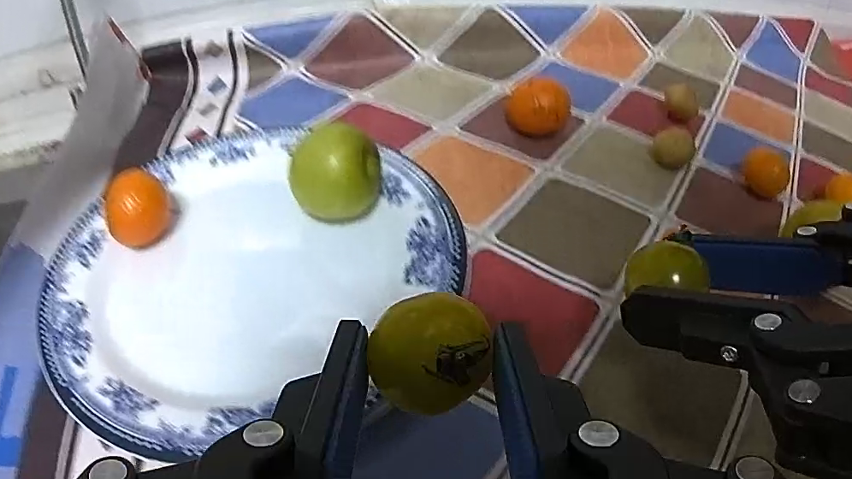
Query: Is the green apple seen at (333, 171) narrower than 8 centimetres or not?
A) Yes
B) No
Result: A
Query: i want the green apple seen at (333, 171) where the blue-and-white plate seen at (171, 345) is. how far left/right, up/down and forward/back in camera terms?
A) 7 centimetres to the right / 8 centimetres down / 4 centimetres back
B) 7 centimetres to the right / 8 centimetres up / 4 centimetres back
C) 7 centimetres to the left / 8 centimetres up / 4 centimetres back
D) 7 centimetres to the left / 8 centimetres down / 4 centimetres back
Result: D
